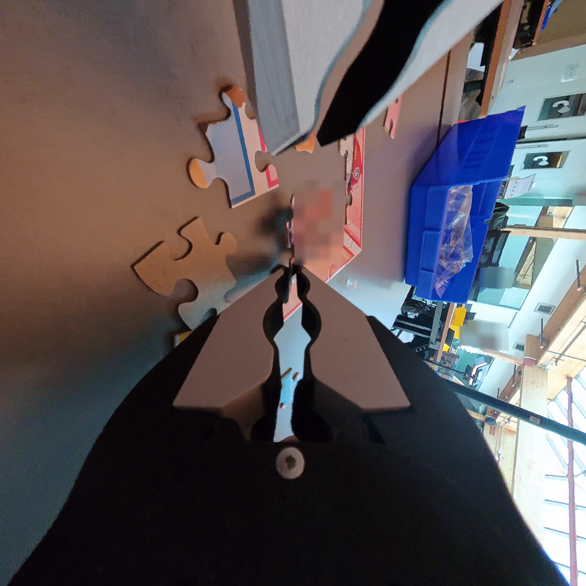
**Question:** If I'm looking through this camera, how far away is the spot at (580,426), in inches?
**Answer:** 192.9 in.

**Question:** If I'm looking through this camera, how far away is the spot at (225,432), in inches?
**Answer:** 2.3 in.

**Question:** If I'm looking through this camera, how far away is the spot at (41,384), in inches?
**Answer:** 3.0 in.

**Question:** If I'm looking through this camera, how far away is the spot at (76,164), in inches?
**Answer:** 2.8 in.

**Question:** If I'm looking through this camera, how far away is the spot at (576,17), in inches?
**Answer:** 169.0 in.

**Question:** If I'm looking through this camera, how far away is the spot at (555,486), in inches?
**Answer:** 188.9 in.

